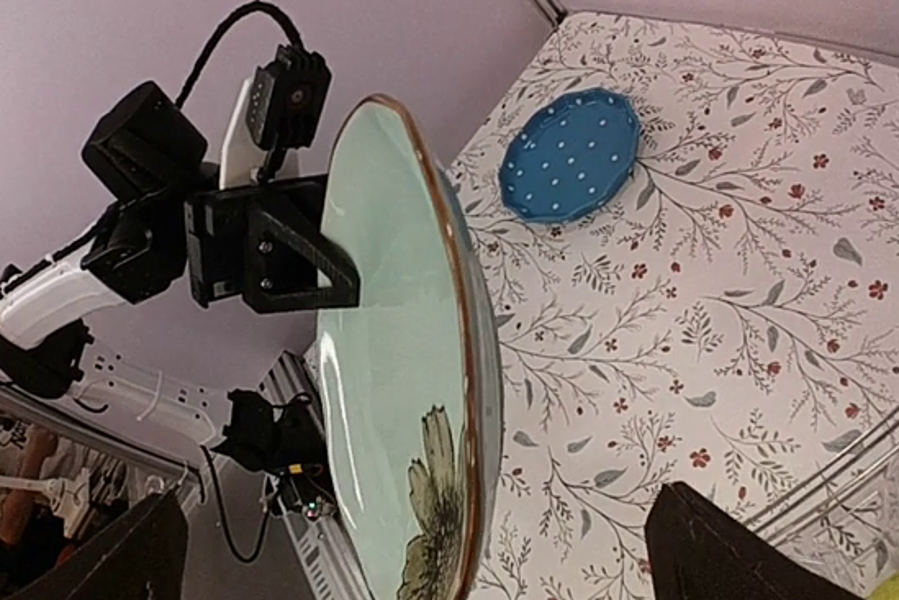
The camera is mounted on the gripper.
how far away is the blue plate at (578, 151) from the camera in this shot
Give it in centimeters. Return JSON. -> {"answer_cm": 64.7}
